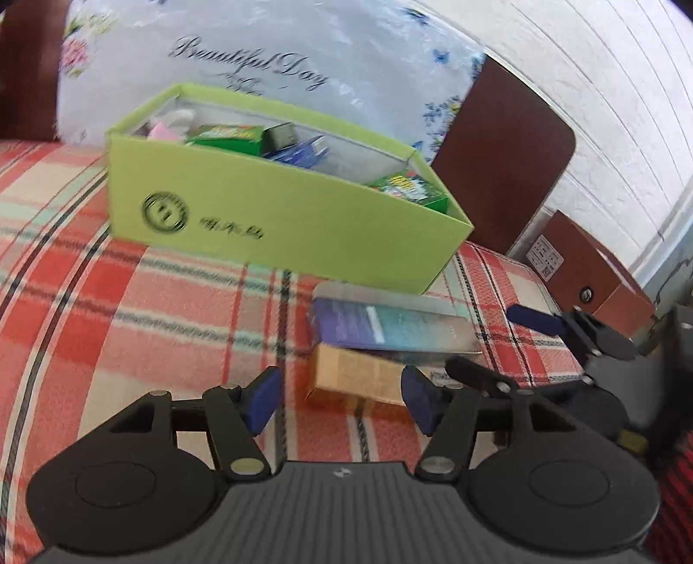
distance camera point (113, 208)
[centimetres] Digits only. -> 18.4
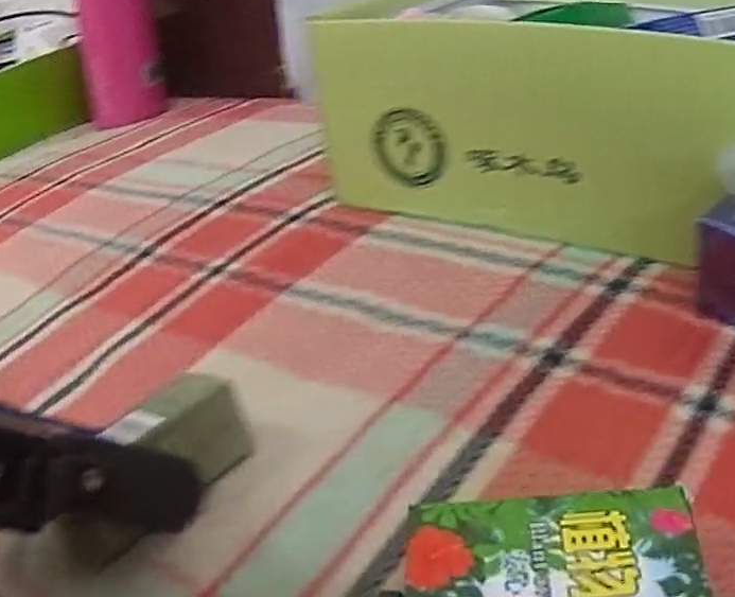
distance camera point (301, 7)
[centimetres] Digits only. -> 54.0
